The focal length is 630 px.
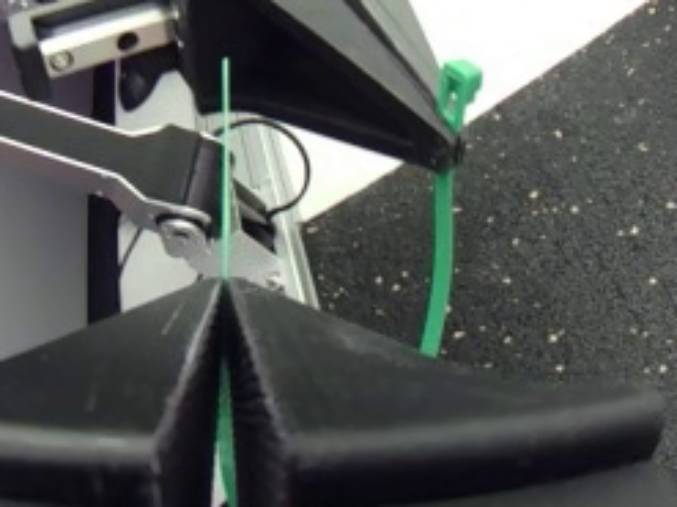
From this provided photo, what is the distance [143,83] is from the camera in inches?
32.14

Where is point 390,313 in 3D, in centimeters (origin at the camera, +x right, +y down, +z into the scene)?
(4.0, 4.7, 47.8)

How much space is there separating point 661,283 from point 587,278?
0.176 feet

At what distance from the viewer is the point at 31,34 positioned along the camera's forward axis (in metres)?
0.146

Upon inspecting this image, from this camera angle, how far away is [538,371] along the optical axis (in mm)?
400

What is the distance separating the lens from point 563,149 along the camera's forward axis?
1.492 ft

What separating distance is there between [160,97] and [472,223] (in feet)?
1.699

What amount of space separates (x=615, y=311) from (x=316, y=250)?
259 mm

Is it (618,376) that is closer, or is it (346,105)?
(346,105)

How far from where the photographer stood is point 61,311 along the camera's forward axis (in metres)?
1.663

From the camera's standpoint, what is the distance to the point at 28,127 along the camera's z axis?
377 millimetres

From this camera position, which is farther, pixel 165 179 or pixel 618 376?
pixel 165 179

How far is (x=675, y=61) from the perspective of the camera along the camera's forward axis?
424 millimetres

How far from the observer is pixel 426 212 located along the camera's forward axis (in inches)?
19.61

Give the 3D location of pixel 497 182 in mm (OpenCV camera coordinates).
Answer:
(125, -52, 475)

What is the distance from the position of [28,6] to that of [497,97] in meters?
0.397

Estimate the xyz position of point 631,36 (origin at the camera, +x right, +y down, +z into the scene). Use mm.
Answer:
(249, -163, 453)

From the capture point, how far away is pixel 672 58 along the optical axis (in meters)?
0.426

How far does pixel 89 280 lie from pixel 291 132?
4.574 feet

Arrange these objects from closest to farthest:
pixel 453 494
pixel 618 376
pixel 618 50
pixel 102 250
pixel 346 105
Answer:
pixel 453 494 < pixel 346 105 < pixel 618 376 < pixel 618 50 < pixel 102 250

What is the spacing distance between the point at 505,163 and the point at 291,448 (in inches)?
18.14

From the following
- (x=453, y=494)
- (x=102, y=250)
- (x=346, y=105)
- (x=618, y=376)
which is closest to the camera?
(x=453, y=494)

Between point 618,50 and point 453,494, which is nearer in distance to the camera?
point 453,494
